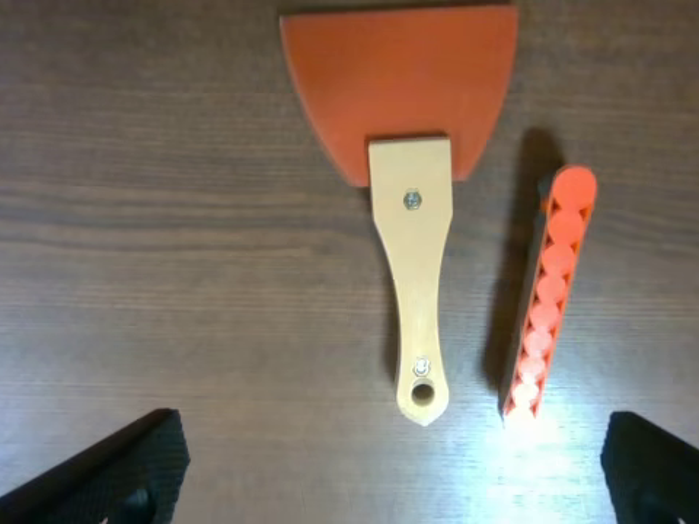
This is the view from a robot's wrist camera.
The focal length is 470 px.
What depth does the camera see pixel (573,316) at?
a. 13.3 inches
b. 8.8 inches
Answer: b. 8.8 inches
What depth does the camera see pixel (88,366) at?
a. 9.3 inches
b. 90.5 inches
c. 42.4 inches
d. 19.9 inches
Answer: a. 9.3 inches
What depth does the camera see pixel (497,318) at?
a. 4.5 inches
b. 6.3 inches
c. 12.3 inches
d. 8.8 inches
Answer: d. 8.8 inches
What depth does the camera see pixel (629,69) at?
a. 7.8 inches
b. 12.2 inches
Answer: a. 7.8 inches
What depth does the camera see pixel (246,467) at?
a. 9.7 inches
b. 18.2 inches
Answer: a. 9.7 inches
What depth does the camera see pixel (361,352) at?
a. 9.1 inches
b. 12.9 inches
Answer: a. 9.1 inches
